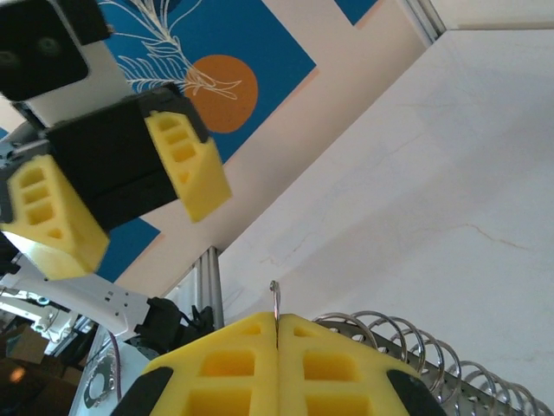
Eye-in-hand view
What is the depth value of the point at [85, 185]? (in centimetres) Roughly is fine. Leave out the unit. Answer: 19
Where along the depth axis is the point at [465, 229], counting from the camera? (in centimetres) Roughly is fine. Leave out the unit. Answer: 40
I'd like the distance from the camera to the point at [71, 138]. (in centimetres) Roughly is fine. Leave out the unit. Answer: 18
